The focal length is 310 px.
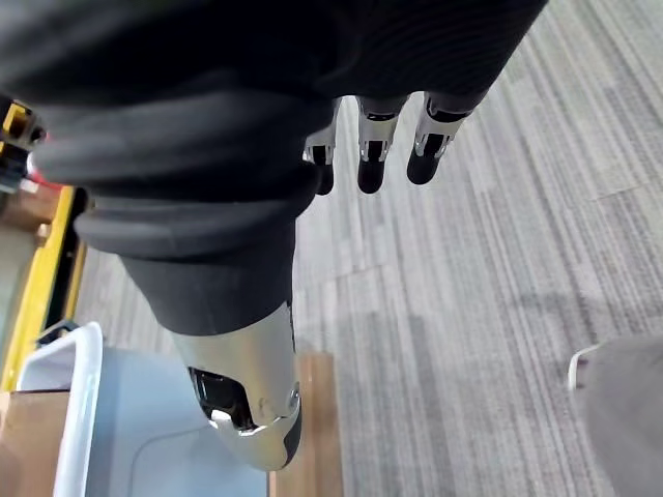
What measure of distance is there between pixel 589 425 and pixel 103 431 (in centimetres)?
63.7

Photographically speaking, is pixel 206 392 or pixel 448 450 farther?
pixel 448 450

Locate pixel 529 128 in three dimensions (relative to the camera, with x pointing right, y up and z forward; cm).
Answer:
(38.7, 24.6, 59.3)

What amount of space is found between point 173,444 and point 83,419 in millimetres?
127

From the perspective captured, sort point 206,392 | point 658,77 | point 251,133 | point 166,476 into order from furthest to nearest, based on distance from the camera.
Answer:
point 658,77
point 166,476
point 206,392
point 251,133

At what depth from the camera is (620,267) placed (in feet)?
1.541

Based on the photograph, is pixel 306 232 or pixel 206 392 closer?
pixel 206 392

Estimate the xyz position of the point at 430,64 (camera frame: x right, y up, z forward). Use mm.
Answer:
(20, 37, 60)

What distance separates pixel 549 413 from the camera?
0.478 metres

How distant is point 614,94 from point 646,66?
6.1 cm

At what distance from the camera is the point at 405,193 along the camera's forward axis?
2.377 feet

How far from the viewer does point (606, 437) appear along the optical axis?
0.429 metres

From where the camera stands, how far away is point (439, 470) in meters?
0.550

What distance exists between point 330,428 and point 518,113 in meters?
0.742

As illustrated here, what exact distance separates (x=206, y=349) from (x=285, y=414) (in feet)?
0.102

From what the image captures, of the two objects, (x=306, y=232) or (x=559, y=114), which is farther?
(x=306, y=232)

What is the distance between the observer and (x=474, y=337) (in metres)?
0.566

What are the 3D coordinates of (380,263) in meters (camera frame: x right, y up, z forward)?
(0.131, -0.008, 0.723)

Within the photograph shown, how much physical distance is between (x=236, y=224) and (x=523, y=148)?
69.6cm

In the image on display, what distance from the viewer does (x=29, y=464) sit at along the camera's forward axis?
0.306m

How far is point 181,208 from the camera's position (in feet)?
0.163

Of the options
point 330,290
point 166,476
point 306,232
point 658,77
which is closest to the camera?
point 166,476

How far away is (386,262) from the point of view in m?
0.713
